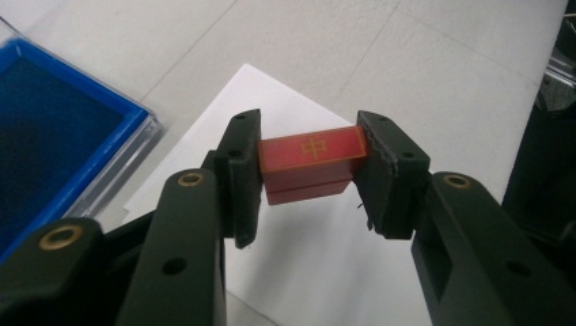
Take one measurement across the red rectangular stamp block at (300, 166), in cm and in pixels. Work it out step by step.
True span ~ 3.4 cm
Opposite edges: (261, 173), (364, 157)
Span in the image = sqrt((364 - 261)**2 + (173 - 157)**2) = 104 px
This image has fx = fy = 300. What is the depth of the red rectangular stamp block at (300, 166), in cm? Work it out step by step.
Depth = focal length * true span / span in the image = 300 * 3.4 / 104 = 9.8 cm
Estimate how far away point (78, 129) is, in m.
0.140
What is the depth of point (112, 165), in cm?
13.8
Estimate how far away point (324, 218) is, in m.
0.149
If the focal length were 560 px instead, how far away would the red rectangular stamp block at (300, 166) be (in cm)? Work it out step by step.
Depth = focal length * true span / span in the image = 560 * 3.4 / 104 = 18.3 cm
